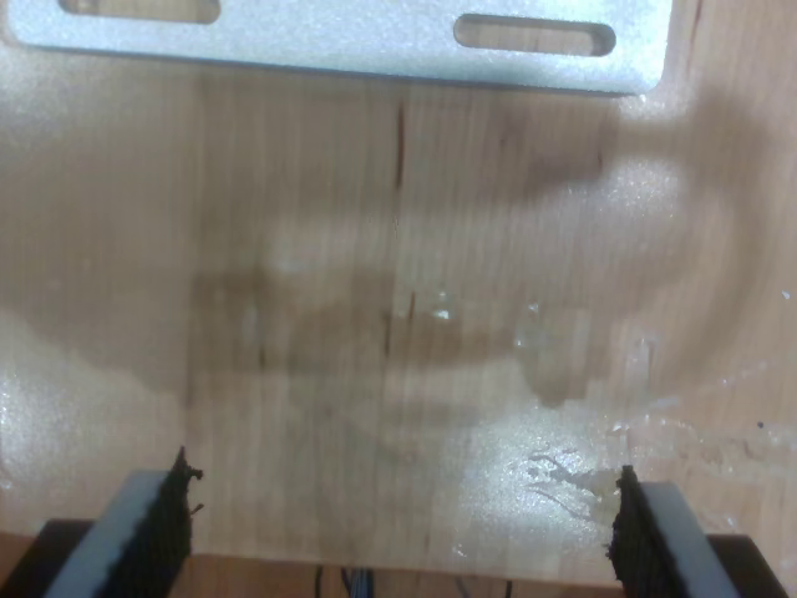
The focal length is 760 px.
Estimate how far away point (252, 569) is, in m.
0.176
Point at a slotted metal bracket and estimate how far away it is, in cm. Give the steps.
Location: (350, 37)
Endpoints: (40, 47), (666, 47)
Size in the image = 666 − 40 = 626 px
Real size ≈ 12.2 cm
Distance from the camera = focal length × real size / size in the image = 760 × 12.2 / 626 = 14.8 cm
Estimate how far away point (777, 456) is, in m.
0.172
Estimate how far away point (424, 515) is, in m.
0.174
